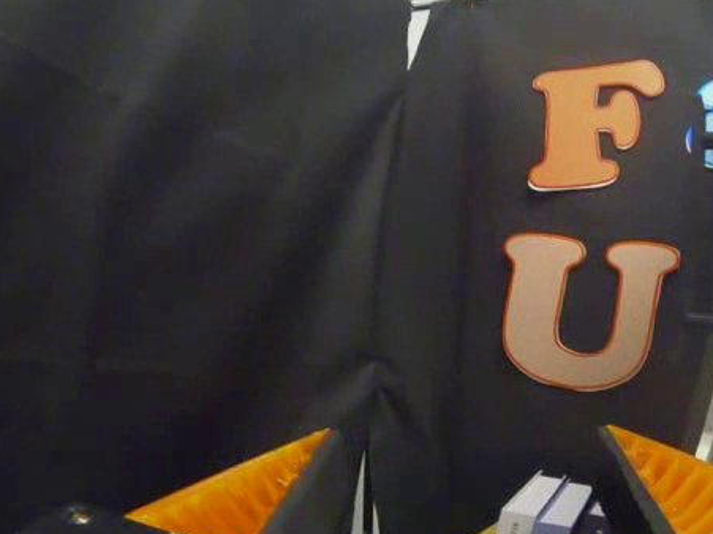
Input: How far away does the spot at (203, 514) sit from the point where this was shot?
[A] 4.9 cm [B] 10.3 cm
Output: B
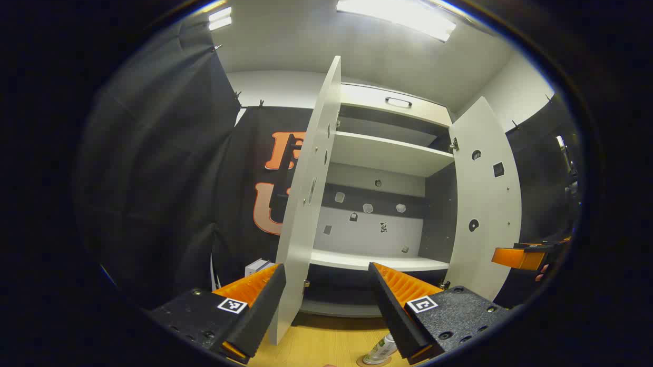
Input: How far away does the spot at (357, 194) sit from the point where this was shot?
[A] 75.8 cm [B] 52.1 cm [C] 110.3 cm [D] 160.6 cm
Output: A
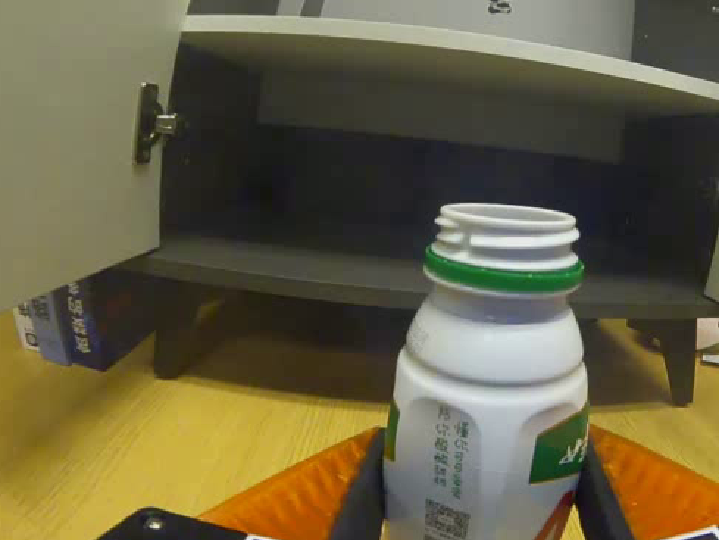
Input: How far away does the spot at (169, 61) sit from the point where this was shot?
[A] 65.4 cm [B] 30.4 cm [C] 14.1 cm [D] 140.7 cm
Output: B
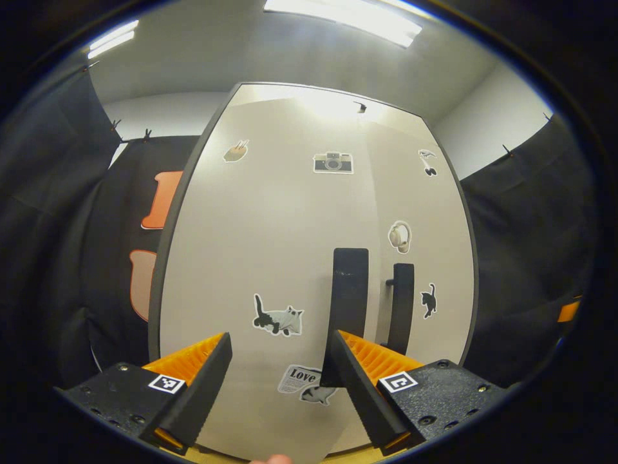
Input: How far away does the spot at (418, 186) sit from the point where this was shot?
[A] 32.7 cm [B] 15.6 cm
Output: A
